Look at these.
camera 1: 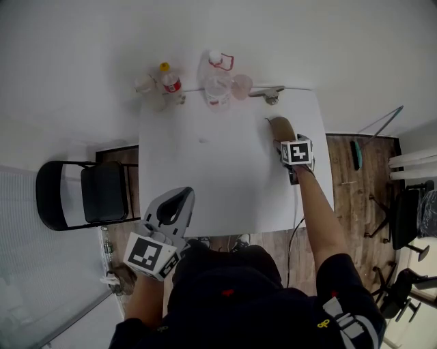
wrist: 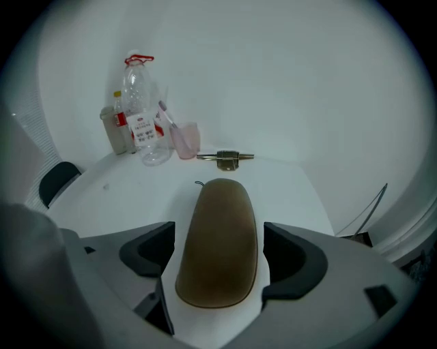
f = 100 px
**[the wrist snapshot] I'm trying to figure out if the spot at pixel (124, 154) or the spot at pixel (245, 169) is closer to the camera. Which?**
The spot at pixel (245, 169).

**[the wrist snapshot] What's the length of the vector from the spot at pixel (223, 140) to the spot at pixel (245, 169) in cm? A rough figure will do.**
About 12 cm.

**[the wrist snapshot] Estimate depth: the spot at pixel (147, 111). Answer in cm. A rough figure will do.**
About 25 cm.

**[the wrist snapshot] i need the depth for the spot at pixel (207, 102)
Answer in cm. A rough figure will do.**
About 26 cm.

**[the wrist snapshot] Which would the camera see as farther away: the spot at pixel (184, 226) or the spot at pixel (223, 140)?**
The spot at pixel (223, 140).

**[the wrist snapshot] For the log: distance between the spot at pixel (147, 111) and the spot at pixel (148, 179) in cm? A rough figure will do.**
About 20 cm.

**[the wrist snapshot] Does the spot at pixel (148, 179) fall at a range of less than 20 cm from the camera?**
No.

